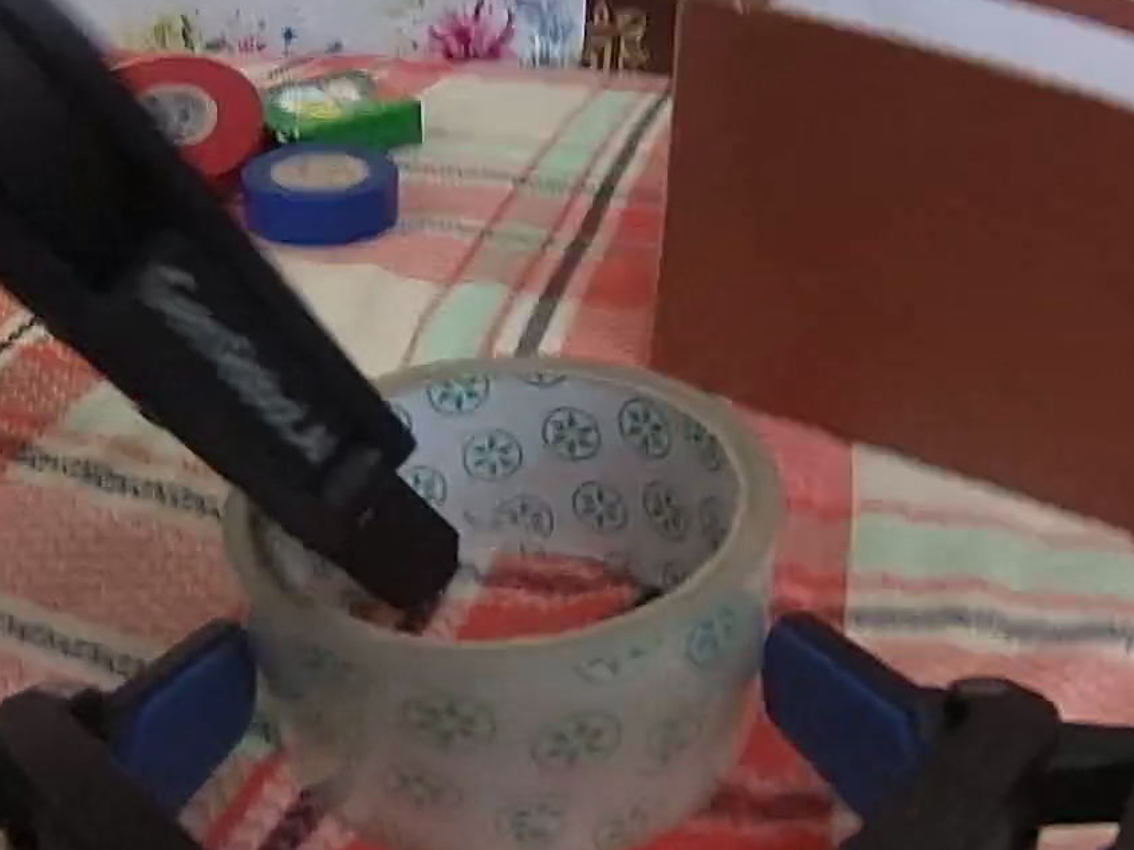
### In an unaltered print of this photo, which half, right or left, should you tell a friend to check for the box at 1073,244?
right

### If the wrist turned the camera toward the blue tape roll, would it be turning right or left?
left

